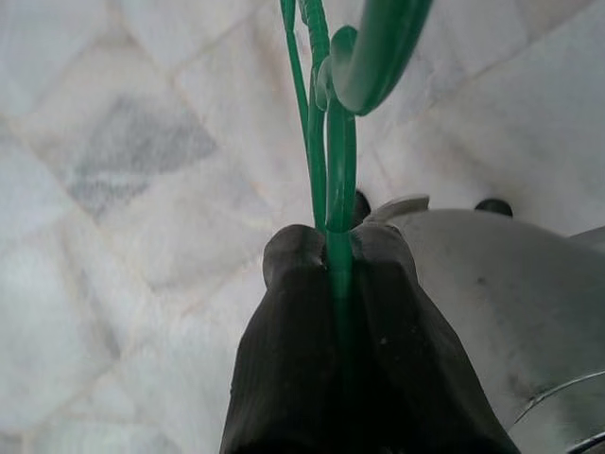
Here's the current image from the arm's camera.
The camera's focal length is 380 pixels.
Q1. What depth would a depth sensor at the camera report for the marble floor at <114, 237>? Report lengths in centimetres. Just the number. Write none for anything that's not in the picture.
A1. 62.8

